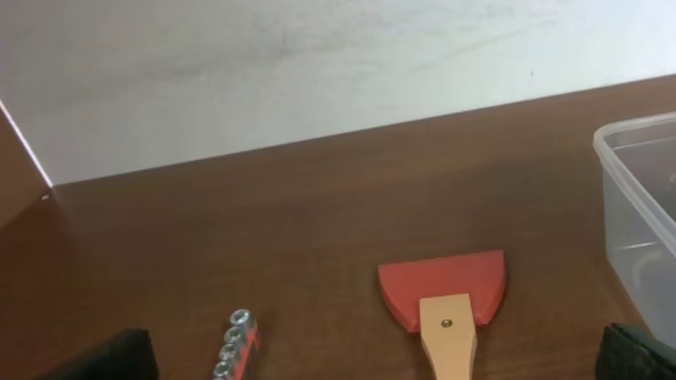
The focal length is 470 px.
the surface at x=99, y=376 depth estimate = 8.1 centimeters
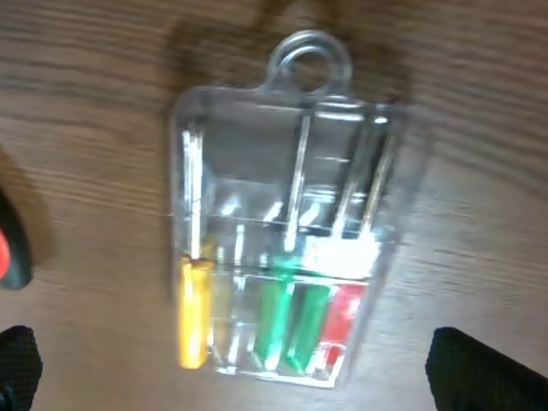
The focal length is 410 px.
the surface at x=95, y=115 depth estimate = 12.6 centimeters
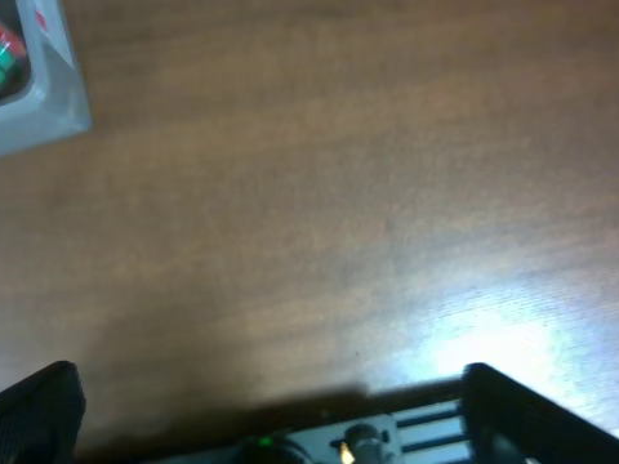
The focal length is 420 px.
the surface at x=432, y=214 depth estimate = 35.5 centimeters
